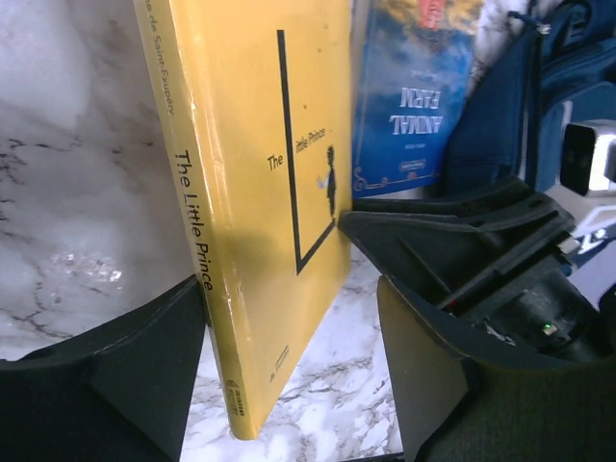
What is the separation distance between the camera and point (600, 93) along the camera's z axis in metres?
0.368

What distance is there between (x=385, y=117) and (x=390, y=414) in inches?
14.11

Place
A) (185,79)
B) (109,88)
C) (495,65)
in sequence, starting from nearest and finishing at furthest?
(185,79)
(109,88)
(495,65)

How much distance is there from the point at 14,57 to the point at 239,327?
0.124 meters

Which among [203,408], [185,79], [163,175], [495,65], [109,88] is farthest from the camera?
[495,65]

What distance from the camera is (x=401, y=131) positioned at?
28.0cm

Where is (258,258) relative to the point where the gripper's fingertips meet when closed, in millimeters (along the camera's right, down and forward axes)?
(-14, -10, 1)

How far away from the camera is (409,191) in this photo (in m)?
0.326

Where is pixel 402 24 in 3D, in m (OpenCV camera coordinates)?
(0.061, -0.140, 0.248)

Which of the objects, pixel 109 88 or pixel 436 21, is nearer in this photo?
pixel 109 88

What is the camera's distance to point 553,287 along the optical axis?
0.228m

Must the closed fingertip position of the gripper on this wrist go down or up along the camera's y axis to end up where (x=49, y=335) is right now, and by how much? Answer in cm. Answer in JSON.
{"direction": "down", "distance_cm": 2.6}

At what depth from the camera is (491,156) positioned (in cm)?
30.8

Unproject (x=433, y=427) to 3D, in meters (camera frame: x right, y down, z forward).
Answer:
(0.026, 0.041, 0.080)

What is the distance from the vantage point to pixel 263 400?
16.9 centimetres

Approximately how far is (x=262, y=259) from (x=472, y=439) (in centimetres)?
10.4

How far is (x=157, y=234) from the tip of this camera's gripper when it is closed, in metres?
0.081

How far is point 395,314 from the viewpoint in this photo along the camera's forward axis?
0.380ft

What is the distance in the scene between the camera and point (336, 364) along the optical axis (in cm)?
33.7

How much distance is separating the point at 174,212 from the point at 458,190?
9.60 inches

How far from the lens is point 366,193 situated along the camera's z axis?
272 mm

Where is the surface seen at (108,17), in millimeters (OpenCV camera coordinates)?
(-79, -85, 146)

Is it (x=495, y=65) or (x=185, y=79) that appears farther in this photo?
(x=495, y=65)

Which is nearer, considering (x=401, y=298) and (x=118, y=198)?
(x=401, y=298)

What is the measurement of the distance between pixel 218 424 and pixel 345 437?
0.612 feet

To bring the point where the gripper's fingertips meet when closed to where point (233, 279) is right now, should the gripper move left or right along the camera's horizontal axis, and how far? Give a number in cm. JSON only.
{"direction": "left", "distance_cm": 2.1}

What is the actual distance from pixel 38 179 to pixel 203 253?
0.078 meters
